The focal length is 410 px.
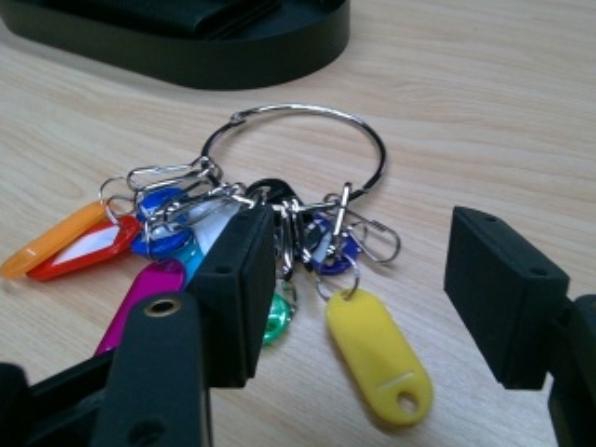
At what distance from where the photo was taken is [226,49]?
22.6 cm

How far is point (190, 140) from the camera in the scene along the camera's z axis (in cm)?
21.5

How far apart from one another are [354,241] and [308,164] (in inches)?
2.21

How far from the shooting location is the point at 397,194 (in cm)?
17.9

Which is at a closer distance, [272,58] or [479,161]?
[479,161]

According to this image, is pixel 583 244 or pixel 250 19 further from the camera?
pixel 250 19

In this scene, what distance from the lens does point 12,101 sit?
0.252 m

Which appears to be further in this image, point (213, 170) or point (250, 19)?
point (250, 19)

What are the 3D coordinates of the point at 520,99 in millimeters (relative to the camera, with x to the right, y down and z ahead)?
(128, -71, 223)

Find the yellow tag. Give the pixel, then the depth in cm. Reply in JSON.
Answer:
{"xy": [375, 354], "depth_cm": 12.5}

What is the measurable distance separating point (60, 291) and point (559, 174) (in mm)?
218

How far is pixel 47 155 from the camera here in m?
0.215

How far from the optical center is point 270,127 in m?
0.219

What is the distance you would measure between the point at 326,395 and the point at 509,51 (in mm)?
256

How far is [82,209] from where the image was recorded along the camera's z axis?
0.176m

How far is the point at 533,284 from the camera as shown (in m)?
0.068

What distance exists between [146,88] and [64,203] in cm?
9.8

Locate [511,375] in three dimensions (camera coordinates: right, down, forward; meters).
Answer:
(0.041, 0.029, 0.074)
